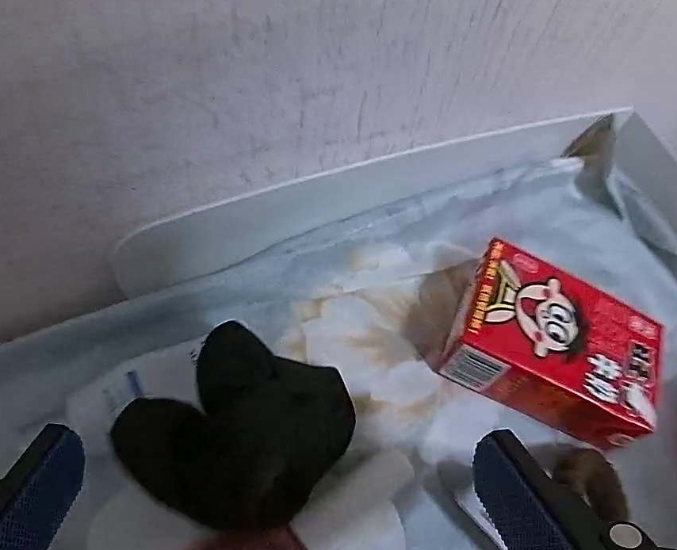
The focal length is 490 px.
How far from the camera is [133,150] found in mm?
118

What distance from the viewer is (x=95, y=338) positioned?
6.12 inches

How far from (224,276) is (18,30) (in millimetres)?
114

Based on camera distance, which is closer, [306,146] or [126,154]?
[126,154]

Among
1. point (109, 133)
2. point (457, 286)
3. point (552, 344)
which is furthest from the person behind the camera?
point (457, 286)

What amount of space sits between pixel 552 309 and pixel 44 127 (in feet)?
0.509

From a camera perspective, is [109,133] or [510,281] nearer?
[109,133]

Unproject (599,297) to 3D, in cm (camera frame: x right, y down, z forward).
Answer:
(9.2, 0.6, 15.5)

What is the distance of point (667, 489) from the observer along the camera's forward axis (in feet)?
0.490

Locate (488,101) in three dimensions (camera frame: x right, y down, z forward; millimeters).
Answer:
(61, -69, 179)

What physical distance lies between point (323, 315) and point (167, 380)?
0.059m

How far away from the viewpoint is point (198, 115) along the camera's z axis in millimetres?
119

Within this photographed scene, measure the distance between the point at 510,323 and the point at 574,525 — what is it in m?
0.080

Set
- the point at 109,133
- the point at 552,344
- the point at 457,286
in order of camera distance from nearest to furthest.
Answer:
1. the point at 109,133
2. the point at 552,344
3. the point at 457,286

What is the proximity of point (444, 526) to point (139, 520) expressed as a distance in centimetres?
9.8

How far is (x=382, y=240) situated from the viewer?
0.193 metres

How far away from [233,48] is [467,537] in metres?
0.158

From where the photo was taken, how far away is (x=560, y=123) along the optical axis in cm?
20.8

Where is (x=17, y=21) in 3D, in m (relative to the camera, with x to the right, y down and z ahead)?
(-0.060, -0.052, 0.070)

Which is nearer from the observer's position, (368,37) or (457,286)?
(368,37)

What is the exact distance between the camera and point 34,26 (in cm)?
7.4

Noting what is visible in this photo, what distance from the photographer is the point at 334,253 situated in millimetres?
187

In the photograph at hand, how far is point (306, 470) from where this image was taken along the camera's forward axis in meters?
0.126
